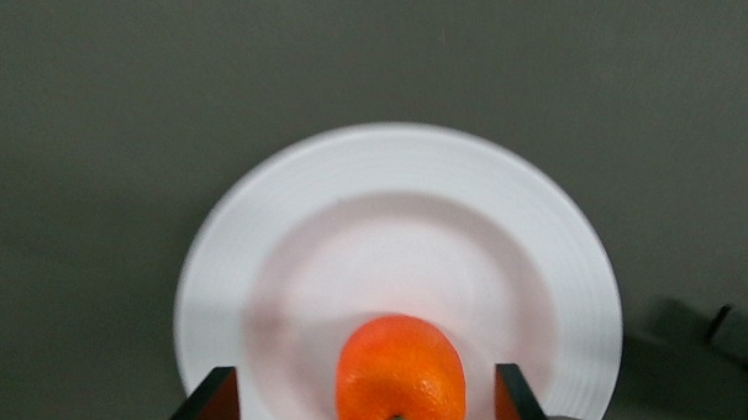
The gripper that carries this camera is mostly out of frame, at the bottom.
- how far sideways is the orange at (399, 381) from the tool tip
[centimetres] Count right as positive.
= 1.1
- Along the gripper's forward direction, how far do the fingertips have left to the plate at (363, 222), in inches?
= 3.2
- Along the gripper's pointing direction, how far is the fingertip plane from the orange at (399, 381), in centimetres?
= 4.3
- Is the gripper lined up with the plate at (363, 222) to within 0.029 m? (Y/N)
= N.
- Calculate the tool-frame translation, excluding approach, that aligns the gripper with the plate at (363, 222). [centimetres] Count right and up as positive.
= -0.8, 5.3
